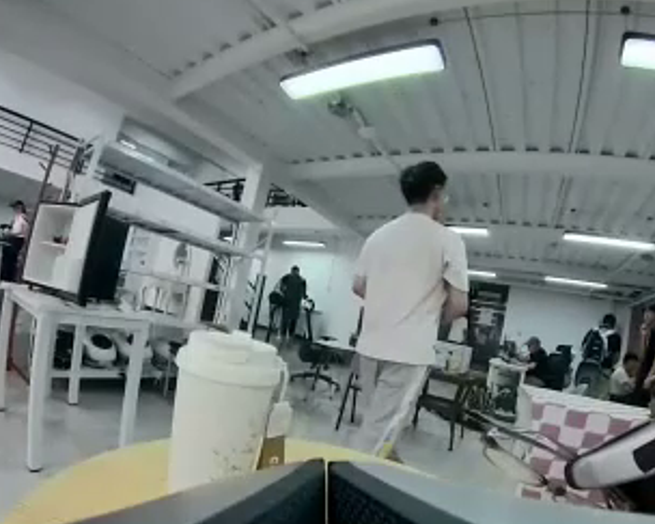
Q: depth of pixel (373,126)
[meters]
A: 3.23
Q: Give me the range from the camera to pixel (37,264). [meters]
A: 1.40
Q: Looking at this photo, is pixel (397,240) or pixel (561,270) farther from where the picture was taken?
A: pixel (561,270)
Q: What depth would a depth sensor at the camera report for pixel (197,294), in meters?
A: 5.41
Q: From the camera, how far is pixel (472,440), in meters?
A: 2.77
